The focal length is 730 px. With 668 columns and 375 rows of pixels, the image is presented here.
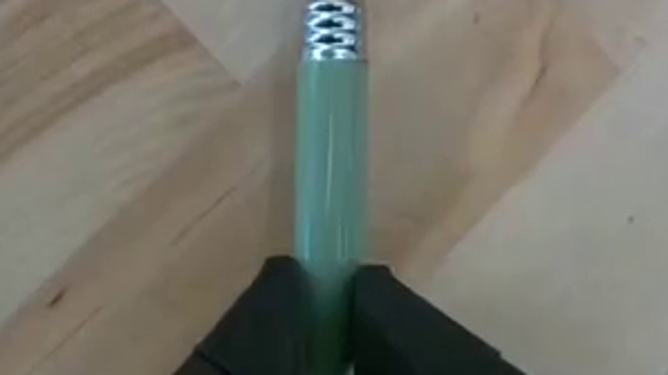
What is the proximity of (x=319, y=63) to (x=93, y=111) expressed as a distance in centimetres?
3.4

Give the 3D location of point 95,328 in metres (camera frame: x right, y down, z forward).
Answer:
(-0.036, 0.021, 0.105)

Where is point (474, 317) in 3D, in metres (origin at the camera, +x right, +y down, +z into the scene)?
(0.021, 0.020, 0.117)

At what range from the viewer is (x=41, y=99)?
0.10 meters

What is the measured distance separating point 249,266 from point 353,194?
0.062ft

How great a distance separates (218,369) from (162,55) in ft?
0.17

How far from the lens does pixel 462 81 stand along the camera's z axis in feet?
0.38

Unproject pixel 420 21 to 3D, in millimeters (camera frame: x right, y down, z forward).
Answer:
(13, -25, 112)

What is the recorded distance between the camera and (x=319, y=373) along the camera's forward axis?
105mm

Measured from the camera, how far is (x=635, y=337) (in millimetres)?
123

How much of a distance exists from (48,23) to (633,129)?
0.301 ft

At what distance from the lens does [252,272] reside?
10.9 cm

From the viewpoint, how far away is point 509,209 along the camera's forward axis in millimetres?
117

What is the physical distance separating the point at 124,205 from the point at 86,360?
0.02 meters

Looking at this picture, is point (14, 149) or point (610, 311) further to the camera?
point (610, 311)

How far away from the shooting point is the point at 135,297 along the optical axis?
10.6 centimetres

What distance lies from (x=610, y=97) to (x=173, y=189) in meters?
0.07

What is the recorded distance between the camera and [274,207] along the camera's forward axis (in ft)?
0.36

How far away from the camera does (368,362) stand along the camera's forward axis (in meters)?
0.09
